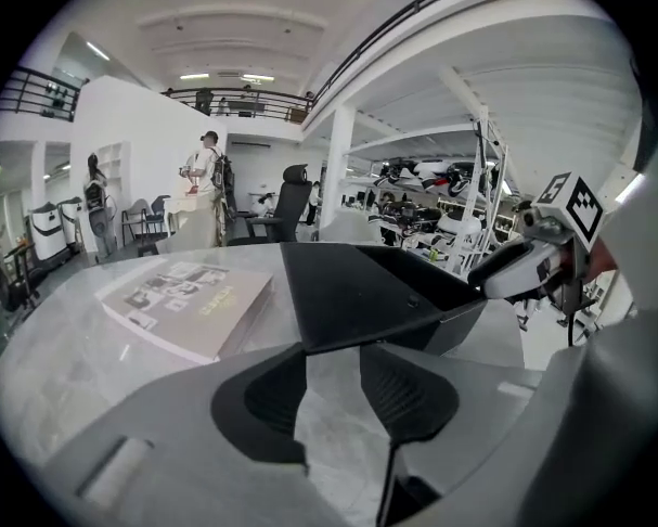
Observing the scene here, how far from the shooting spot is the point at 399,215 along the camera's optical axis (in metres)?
1.420

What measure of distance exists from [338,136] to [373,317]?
2.925 meters

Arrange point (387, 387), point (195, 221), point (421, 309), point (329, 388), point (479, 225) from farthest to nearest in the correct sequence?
point (479, 225) → point (195, 221) → point (329, 388) → point (421, 309) → point (387, 387)

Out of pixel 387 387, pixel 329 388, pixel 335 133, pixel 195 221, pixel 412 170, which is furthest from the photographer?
pixel 335 133

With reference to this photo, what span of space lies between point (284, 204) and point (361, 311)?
1.494 metres

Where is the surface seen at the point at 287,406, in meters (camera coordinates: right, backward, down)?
(-0.022, -0.069, 0.075)

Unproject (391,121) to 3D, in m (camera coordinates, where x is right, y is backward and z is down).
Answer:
(1.298, -2.653, -2.966)

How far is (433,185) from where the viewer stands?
0.973m

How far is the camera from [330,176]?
2.462 m

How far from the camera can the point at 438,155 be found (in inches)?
55.78

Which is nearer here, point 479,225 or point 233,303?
point 233,303

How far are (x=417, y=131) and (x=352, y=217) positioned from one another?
96.2 centimetres

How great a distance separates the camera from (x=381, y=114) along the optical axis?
2.440 meters

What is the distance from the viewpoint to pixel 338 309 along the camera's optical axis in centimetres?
11.2

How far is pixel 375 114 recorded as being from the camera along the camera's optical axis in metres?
2.485

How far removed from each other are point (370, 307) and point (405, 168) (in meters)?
1.483

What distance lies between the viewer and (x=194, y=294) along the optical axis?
0.192 meters

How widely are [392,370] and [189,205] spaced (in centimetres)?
343.9

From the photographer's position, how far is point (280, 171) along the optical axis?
472.4 cm

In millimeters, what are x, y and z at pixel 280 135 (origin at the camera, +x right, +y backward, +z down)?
(-1346, -3712, -3513)

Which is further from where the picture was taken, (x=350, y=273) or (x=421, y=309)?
(x=350, y=273)

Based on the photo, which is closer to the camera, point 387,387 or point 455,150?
point 387,387

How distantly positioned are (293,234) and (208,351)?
51.29 inches
